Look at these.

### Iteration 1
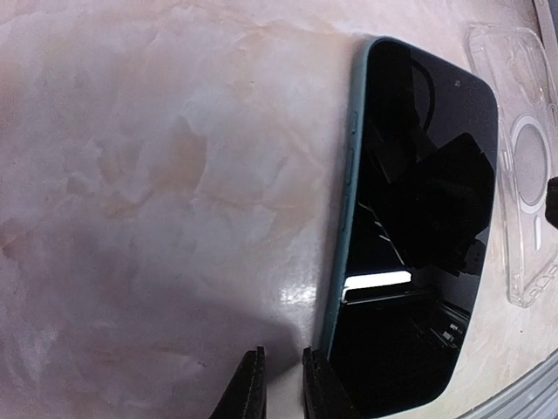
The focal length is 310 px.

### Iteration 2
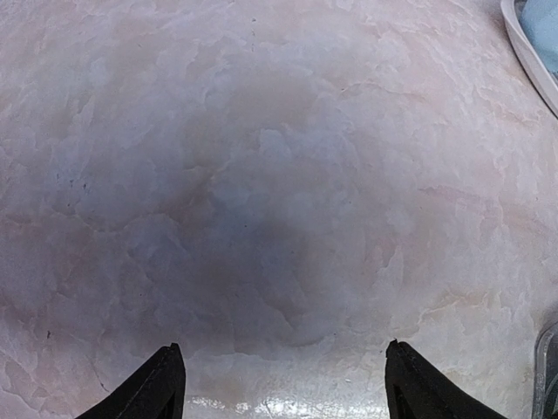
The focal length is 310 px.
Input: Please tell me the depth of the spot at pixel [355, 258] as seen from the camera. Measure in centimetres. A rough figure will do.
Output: 16 centimetres
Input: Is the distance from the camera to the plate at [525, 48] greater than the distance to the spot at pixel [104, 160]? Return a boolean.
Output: true
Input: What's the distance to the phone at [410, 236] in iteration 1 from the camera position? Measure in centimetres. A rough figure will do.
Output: 10 centimetres
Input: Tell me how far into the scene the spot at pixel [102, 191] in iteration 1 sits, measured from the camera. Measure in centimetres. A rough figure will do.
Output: 8 centimetres
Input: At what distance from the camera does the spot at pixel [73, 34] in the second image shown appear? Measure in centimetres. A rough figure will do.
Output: 17 centimetres
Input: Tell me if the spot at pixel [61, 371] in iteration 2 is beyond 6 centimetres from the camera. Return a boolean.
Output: true
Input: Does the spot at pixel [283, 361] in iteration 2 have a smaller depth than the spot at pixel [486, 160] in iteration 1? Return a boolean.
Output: false
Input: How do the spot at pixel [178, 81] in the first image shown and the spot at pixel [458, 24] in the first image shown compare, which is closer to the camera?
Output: the spot at pixel [178, 81] in the first image shown
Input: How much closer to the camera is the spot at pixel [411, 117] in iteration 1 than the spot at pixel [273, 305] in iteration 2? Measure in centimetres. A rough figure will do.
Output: 5 centimetres
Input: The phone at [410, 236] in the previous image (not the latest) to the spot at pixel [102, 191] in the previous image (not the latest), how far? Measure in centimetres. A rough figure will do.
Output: 10 centimetres
